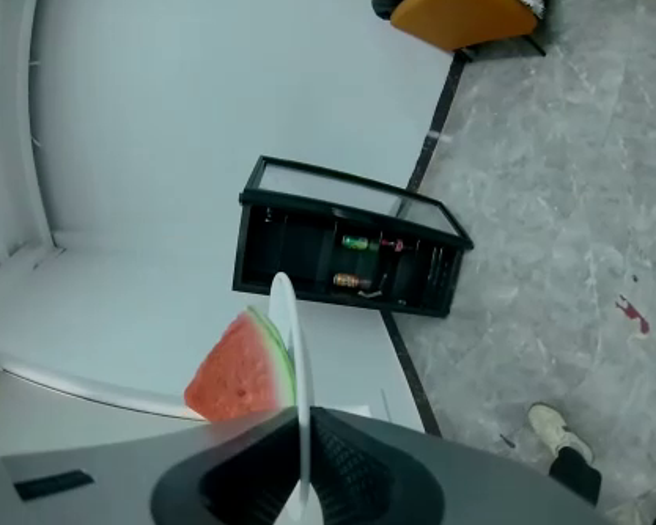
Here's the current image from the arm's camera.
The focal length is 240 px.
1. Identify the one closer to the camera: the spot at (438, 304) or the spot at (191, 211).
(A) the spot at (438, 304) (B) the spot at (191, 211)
(A) the spot at (438, 304)
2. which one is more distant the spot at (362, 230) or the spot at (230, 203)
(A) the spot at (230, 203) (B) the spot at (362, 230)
(A) the spot at (230, 203)
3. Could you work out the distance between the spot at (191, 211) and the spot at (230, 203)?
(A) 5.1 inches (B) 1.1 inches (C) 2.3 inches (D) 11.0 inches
(D) 11.0 inches
